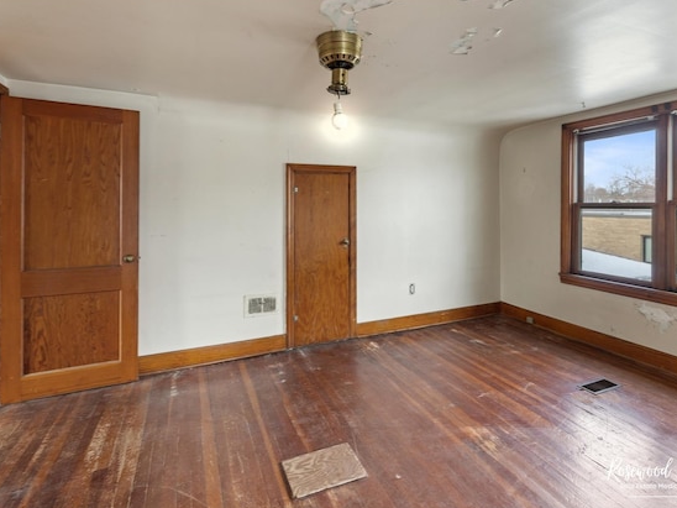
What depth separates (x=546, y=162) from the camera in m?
4.37

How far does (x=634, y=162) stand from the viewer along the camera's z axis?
11.8 ft

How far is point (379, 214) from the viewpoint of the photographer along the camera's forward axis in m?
4.34

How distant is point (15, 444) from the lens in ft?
8.04

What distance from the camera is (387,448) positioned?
237 centimetres

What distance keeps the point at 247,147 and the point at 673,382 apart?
397 cm

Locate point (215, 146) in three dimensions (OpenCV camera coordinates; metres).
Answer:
(-1.07, -0.94, 3.57)

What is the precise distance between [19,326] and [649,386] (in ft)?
15.1

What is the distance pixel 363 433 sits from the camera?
2.52m

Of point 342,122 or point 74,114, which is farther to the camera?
point 342,122

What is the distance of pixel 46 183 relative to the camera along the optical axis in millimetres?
2922

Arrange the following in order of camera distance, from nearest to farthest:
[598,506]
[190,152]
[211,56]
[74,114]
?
1. [598,506]
2. [211,56]
3. [74,114]
4. [190,152]

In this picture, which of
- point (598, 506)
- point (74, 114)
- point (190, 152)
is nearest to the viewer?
point (598, 506)

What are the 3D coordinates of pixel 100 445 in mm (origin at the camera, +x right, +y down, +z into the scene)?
(-1390, 1120, 2435)

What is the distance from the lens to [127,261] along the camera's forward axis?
10.3 ft

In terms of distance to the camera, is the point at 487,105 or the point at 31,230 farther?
the point at 487,105

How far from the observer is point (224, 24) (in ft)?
6.94

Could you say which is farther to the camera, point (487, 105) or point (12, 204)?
point (487, 105)

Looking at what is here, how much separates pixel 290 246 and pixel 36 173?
1.99 metres

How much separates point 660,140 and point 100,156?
4.44 m

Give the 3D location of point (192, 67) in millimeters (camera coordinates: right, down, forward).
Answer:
(-957, -1222, 2693)

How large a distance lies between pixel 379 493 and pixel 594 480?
1.12m

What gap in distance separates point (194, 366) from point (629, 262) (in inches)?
158
